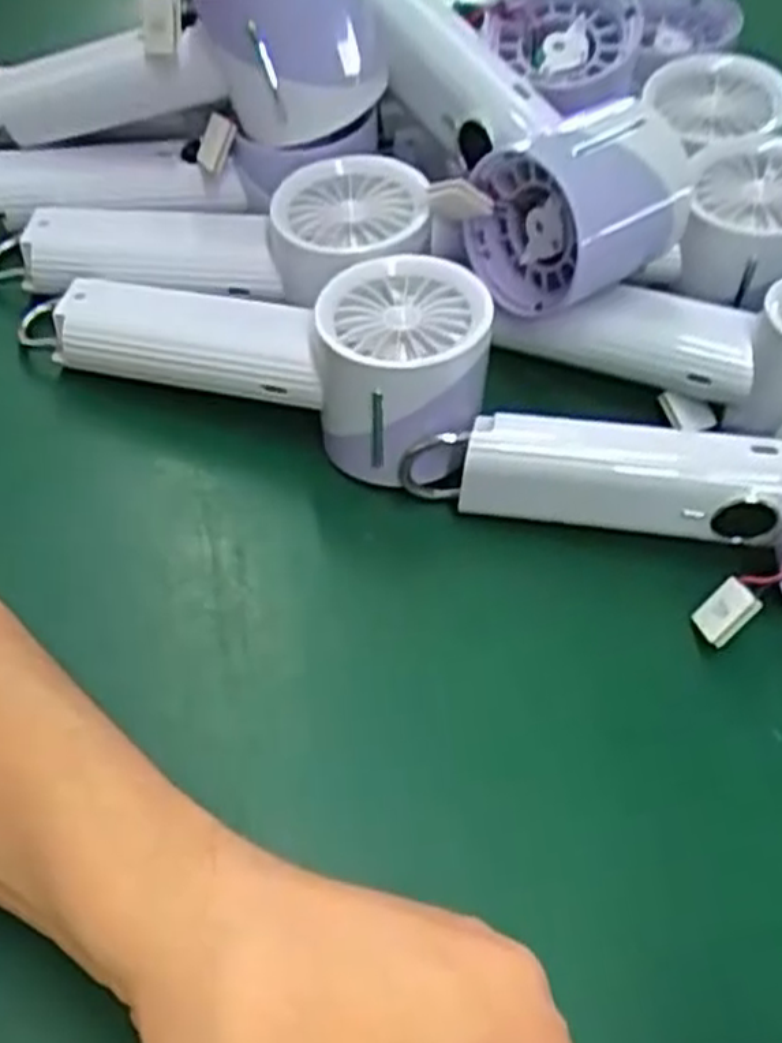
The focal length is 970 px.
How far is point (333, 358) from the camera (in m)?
0.355
